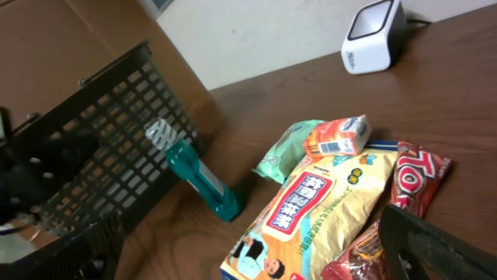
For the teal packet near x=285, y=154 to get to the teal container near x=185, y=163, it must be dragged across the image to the left.
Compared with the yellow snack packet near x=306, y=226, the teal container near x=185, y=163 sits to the left in the photo.
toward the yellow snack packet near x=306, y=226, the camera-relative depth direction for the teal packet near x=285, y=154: closer
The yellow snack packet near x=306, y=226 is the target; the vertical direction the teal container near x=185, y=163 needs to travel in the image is down.
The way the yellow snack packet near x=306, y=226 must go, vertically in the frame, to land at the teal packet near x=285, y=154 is up.
